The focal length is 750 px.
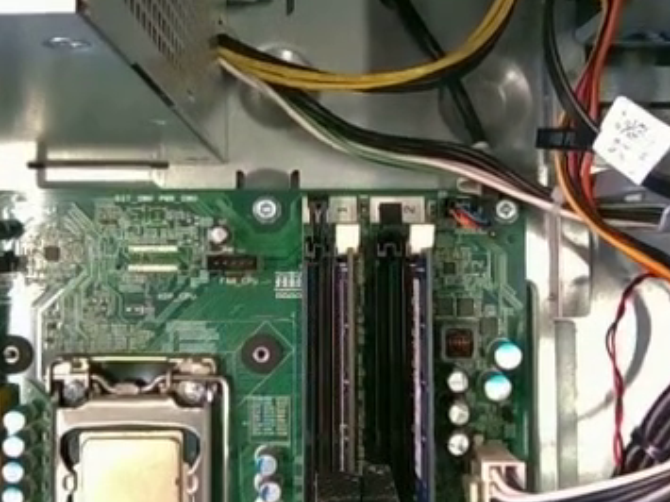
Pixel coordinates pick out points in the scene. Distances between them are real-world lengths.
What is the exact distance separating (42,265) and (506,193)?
13.9 cm

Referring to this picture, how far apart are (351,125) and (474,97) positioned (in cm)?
4.5

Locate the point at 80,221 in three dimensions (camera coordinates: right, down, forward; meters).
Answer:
(-0.077, -0.009, 0.224)

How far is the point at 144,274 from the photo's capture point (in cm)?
22.4

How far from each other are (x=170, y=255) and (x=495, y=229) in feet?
0.32

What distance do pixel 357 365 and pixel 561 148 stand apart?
0.275 feet

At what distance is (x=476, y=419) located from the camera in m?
0.22

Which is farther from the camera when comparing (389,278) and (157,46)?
(389,278)

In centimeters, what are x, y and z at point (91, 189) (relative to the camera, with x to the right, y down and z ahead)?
(-7.4, -1.9, 22.4)

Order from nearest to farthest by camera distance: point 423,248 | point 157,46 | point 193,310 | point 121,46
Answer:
point 121,46 → point 157,46 → point 423,248 → point 193,310

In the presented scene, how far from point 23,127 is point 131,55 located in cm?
6.8

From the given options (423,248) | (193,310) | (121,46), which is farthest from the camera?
(193,310)

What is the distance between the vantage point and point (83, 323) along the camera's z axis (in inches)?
8.79

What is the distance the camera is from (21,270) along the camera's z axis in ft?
0.73

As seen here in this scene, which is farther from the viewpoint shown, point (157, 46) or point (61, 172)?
point (61, 172)

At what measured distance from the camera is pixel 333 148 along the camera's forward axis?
0.736ft

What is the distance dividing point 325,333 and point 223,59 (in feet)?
0.28

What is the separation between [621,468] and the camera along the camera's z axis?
177 millimetres

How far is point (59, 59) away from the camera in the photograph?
105mm

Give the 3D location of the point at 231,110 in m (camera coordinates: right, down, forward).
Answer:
(-0.033, -0.045, 0.235)

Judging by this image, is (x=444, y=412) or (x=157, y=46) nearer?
(x=157, y=46)

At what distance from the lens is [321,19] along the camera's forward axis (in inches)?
9.32

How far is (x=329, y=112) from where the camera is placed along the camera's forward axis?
0.22 meters
